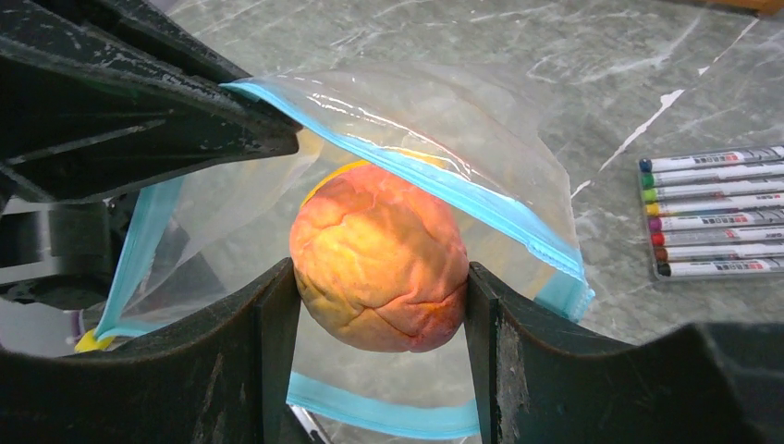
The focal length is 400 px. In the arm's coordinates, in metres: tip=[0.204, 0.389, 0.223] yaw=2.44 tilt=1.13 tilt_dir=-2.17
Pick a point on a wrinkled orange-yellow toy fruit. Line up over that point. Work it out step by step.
Wrinkled orange-yellow toy fruit: at (376, 247)
Spot straight below the gripper: (383, 270)
Error right in the picture: about 0.006 m
Error up in the picture: about 0.004 m
Picture right, in the arm's axes = (cos(yaw), sin(yaw)) = (cos(2.44), sin(2.44)) = (-0.764, 0.645)
Picture up, in the arm's axes = (-sin(yaw), cos(yaw)) = (-0.645, -0.764)
Move = error right * picture right + error up * picture up = 0.006 * (-0.764, 0.645) + 0.004 * (-0.645, -0.764) = (-0.007, 0.001) m
New position = tip + move = (0.204, 0.389) + (-0.007, 0.001) = (0.197, 0.390) m
Length of the move = sqrt((-0.007)^2 + 0.001^2) = 0.007 m
Lined up before moving (within 0.02 m)? 0.007 < 0.02, so yes
